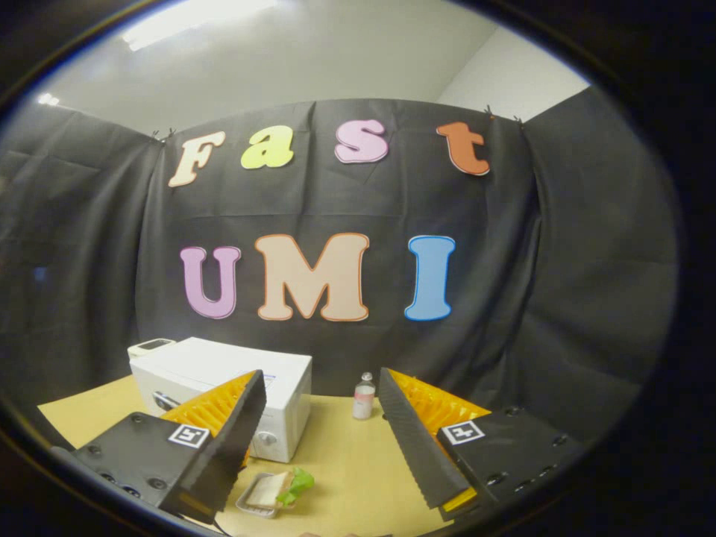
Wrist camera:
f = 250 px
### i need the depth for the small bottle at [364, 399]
Around 60.6 centimeters.

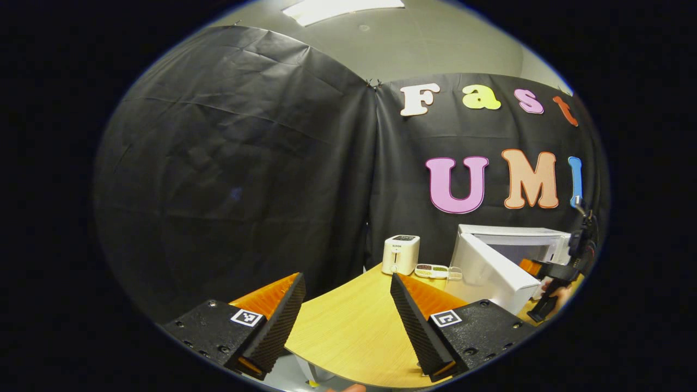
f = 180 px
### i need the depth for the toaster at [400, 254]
Around 57.0 centimeters.

